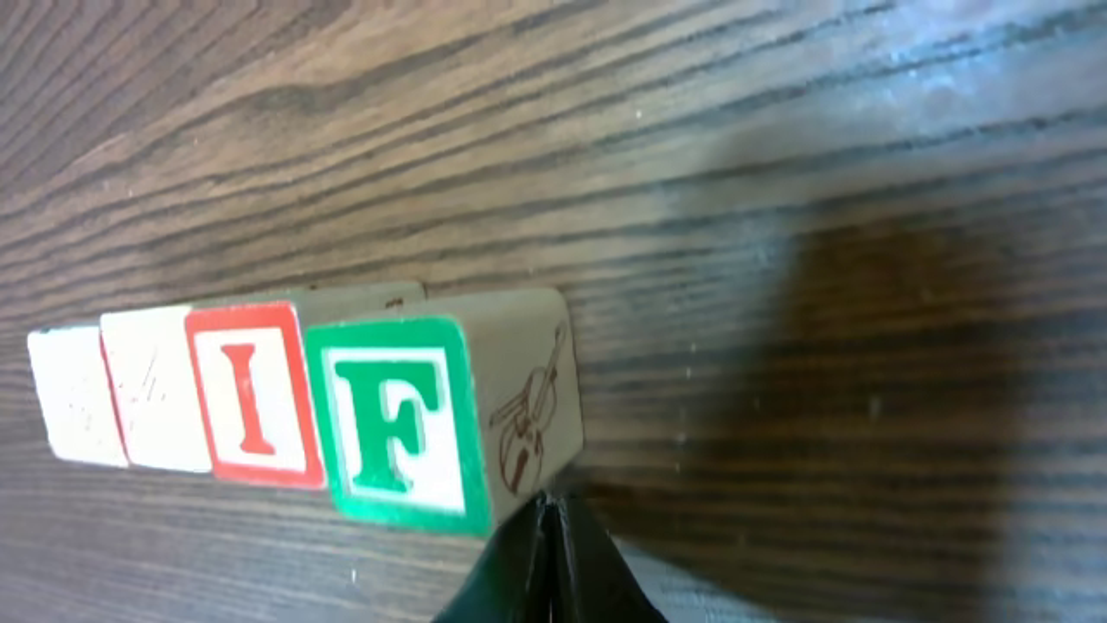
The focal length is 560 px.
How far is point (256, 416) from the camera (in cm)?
9.0
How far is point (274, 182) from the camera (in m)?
0.124
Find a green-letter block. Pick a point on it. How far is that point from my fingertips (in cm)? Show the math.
Where the fingertips would meet: at (547, 515), depth ≈ 9.5 cm
Green-letter block: at (390, 362), depth ≈ 7.5 cm
Forward = object depth - fingertip depth = 7.5 - 9.5 = -2.0 cm
Right of the fingertips ≈ -2.1 cm
Down from the fingertips ≈ -2.8 cm
Distance = sqrt(forward^2 + right^2 + down^2) = sqrt((-2.0)^2 + (-2.1)^2 + (-2.8)^2) = 4.0 cm
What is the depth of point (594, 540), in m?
0.071
